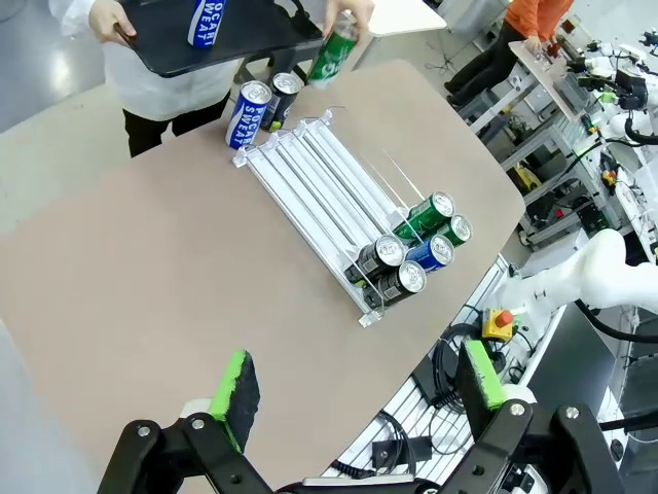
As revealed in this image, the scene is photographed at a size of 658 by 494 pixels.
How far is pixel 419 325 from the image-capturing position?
68.9 cm

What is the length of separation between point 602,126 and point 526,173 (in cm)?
66.7

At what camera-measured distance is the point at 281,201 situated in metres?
0.65

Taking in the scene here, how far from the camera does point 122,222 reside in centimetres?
52.3

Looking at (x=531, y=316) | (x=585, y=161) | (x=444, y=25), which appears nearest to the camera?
(x=531, y=316)

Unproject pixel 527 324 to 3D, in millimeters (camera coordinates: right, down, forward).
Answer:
(565, 207, 935)

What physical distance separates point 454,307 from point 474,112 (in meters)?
2.10

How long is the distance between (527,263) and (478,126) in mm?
991

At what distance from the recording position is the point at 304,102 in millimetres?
773

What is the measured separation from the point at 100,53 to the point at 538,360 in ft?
7.96

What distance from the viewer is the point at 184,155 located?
60.8 cm

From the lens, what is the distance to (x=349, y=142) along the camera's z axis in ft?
2.56

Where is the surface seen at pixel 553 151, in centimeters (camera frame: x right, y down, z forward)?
(173.8, -76.4, 243.5)

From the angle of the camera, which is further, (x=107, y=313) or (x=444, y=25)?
(x=444, y=25)

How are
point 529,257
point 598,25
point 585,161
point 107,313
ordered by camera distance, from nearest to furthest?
point 107,313 → point 585,161 → point 529,257 → point 598,25

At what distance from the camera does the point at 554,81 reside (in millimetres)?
1697

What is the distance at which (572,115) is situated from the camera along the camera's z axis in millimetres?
1621

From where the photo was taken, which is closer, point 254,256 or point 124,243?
point 124,243

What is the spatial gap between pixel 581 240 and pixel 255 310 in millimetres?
2195

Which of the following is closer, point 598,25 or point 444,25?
point 444,25

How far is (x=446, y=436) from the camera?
78.0 centimetres

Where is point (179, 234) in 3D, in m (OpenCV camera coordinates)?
(-0.235, -0.027, 0.559)

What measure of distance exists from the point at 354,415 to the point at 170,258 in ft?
1.26
